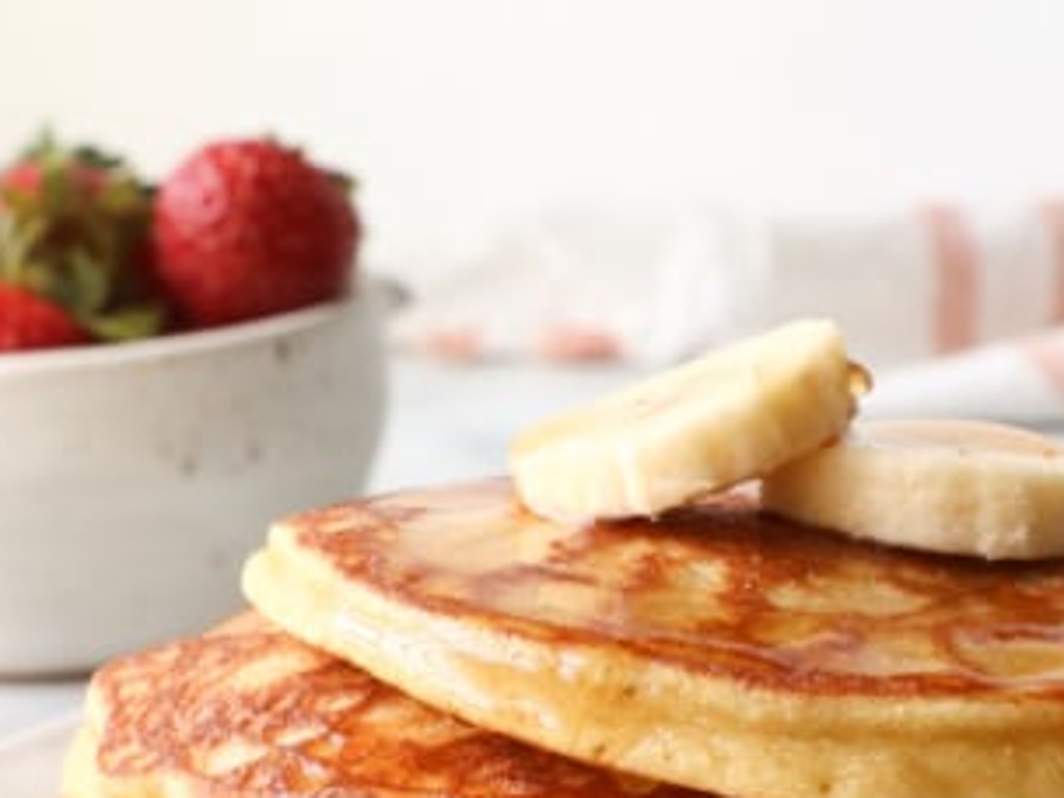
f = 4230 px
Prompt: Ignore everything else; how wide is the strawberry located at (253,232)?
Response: roughly 1.1 inches

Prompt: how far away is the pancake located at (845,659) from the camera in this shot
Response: roughly 13.6 inches

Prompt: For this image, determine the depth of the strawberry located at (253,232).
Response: roughly 21.9 inches

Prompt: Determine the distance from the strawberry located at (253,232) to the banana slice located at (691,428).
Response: roughly 8.0 inches

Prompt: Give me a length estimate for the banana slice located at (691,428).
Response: roughly 1.3 inches

